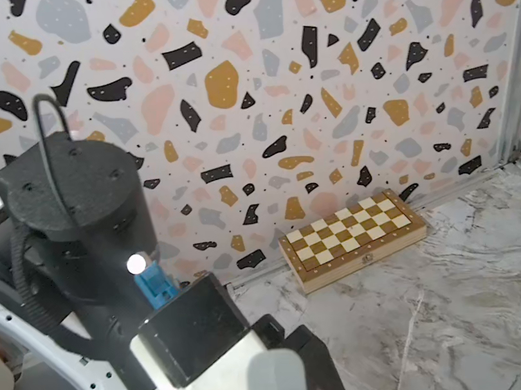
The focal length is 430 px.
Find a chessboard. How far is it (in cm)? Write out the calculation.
Position in the image: (354, 238)
Edge pixels: (291, 266), (410, 210)
Size in pixels = sqrt((410 - 291)**2 + (266 - 210)**2) = 132 px
Actual size ~ 23.9 cm
Distance from the camera = focal length * actual size / size in pixels = 430 * 23.9 / 132 = 77.9 cm
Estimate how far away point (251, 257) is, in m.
0.86
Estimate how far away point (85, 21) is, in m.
0.55
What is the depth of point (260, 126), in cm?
71.2
